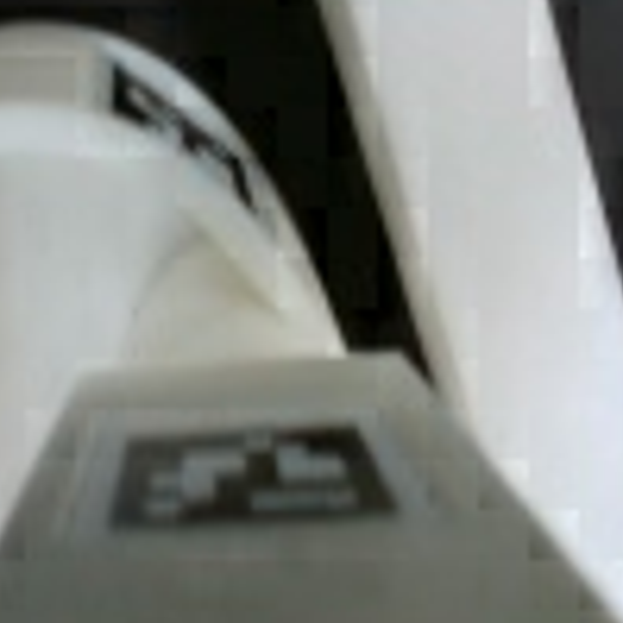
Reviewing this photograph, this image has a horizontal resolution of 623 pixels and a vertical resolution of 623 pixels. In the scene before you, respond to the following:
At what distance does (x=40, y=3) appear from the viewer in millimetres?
135

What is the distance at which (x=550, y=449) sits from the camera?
5.06 inches

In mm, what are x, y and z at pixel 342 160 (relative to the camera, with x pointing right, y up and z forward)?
(5, 13, 147)

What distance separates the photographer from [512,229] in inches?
4.81

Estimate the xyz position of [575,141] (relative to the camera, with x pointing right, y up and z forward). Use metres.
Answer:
(0.031, 0.011, 0.121)

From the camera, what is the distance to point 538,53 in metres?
0.119

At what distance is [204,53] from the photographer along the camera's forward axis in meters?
0.141

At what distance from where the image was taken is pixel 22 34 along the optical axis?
0.130 m

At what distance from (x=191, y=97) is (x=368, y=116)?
30 mm

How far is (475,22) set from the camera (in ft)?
0.382

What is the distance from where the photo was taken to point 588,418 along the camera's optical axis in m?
0.128

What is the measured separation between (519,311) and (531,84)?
0.62 inches

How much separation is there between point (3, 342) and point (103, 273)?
0.014m

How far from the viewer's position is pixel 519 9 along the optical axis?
11.7 centimetres

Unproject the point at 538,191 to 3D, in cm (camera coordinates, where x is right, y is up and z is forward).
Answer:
(2.7, 0.8, 12.2)
